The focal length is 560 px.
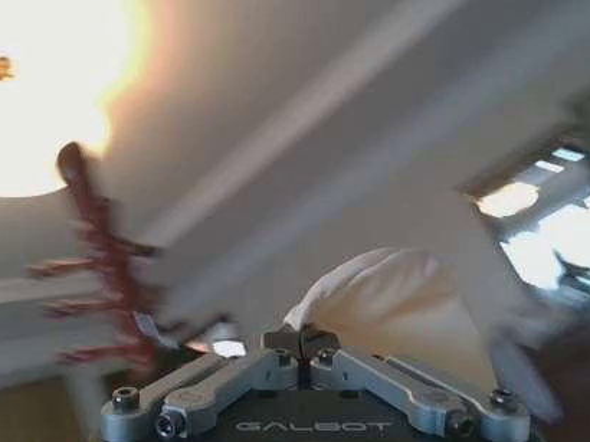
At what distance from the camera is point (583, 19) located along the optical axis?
10.965 feet

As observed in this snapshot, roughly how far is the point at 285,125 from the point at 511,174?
1449 millimetres

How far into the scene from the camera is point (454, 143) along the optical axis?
3.812 meters

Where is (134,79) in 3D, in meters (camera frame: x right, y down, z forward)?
(-0.709, -0.624, 2.444)

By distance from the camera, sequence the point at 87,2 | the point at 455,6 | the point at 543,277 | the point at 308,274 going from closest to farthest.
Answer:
the point at 87,2 < the point at 455,6 < the point at 543,277 < the point at 308,274

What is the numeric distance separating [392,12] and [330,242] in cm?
197.6

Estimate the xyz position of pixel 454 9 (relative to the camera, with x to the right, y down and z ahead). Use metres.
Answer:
(0.800, -1.067, 2.851)

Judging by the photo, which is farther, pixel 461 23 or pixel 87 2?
pixel 461 23

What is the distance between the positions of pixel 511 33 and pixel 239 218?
2171 mm

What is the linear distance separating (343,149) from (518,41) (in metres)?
1.262

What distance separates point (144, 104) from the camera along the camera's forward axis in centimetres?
264.4

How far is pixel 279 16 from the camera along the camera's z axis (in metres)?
2.489

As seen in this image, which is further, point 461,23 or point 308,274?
point 308,274

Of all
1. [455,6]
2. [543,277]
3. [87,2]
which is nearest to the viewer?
[87,2]

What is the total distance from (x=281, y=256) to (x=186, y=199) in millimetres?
1159

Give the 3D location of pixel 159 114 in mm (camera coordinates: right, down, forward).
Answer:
(-678, -531, 2769)

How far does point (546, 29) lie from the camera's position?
134.96 inches

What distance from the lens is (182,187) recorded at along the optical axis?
11.887ft

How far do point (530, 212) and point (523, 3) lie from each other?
1.221 meters

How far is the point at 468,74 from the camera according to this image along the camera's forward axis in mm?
3618

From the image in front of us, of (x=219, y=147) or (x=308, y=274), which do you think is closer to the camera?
(x=219, y=147)

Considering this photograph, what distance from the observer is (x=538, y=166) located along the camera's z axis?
347.8 cm

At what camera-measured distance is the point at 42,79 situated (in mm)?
2175
